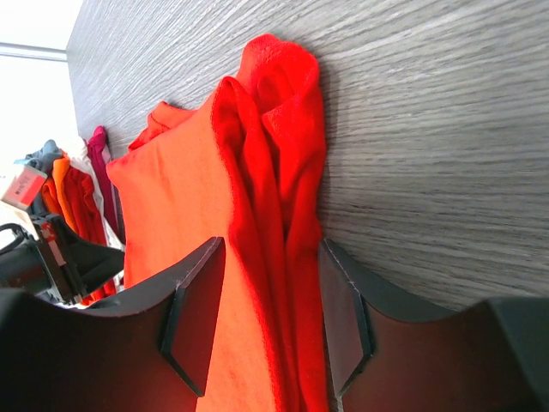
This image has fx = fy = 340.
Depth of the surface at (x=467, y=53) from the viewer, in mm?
94 mm, roughly.
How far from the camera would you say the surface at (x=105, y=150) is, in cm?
About 47.0 cm.
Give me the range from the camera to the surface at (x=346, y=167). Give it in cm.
It's roughly 13.5 cm from the lens.
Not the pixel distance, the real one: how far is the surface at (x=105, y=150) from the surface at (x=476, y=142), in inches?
About 19.0 in.
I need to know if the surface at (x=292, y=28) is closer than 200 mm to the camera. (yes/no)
Yes.
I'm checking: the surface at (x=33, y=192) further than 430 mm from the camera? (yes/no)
No.
